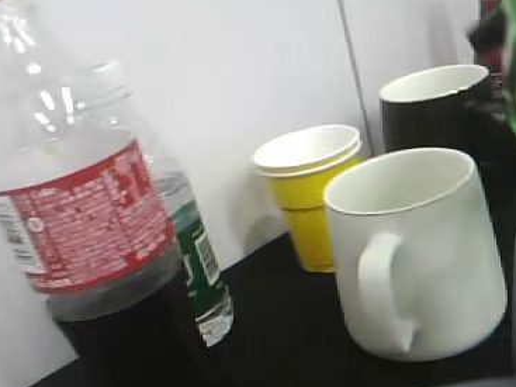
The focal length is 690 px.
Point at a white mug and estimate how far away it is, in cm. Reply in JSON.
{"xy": [414, 255], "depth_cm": 33.5}
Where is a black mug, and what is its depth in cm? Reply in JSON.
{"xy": [435, 100], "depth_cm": 50.2}
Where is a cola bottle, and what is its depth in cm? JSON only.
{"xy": [103, 235], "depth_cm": 26.1}
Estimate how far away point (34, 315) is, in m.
0.422
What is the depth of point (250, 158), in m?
0.524
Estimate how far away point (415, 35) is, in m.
0.638
